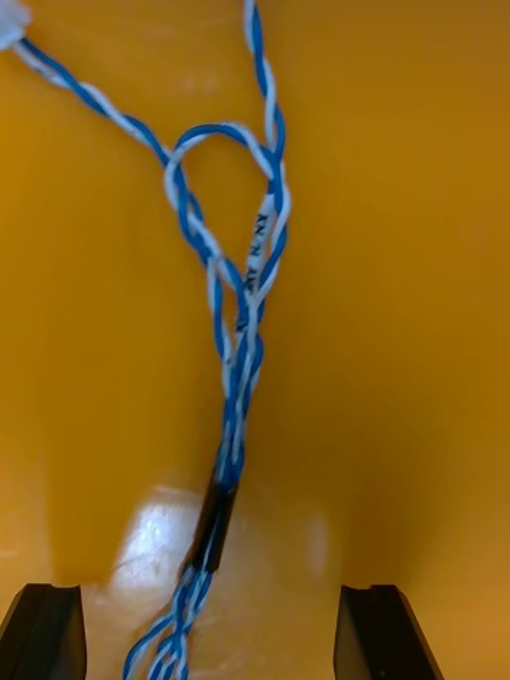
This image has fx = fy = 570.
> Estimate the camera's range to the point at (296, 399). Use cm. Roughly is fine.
10 cm
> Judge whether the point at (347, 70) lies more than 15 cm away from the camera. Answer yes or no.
no
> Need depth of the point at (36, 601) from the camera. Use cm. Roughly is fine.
10 cm
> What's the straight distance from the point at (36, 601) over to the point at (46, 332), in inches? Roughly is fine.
2 in
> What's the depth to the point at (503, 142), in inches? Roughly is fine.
3 in
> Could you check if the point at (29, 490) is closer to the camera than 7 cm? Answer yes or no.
no
